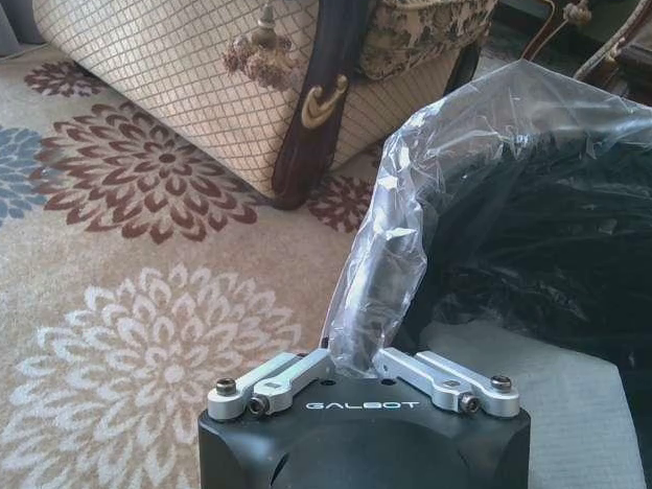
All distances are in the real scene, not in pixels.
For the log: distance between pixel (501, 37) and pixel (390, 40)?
Just about 173.7 cm.

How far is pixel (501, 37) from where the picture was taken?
Roughly 216.3 cm.

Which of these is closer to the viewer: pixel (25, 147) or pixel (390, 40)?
Pixel (390, 40) is in front.

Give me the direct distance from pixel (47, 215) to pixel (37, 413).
40.5 cm

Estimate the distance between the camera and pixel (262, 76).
The depth is 55.0 cm.

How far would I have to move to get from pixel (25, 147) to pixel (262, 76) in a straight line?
It's about 70.3 cm.

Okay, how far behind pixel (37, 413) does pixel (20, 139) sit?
37.7 cm, approximately.

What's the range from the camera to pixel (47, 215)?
Depth: 80.6 cm.

